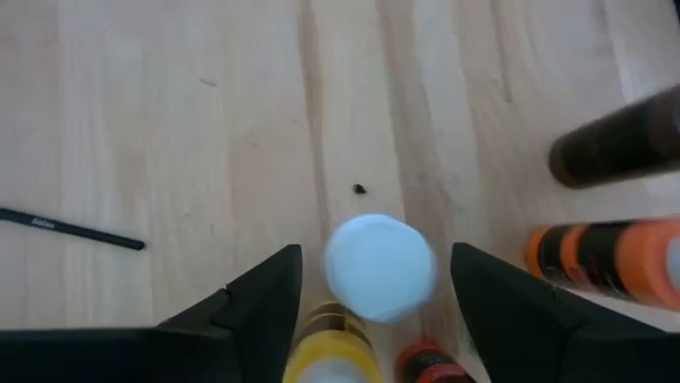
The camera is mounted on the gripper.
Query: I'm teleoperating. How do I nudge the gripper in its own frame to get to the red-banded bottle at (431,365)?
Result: 3.0 centimetres right, 6.9 centimetres down, 2.2 centimetres forward
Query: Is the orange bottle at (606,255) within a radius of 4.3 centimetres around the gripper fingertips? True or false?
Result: false
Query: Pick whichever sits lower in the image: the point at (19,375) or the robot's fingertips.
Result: the point at (19,375)
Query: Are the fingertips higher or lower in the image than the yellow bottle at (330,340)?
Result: higher
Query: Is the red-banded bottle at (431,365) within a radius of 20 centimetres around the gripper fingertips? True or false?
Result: true
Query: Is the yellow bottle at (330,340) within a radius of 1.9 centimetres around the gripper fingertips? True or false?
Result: false
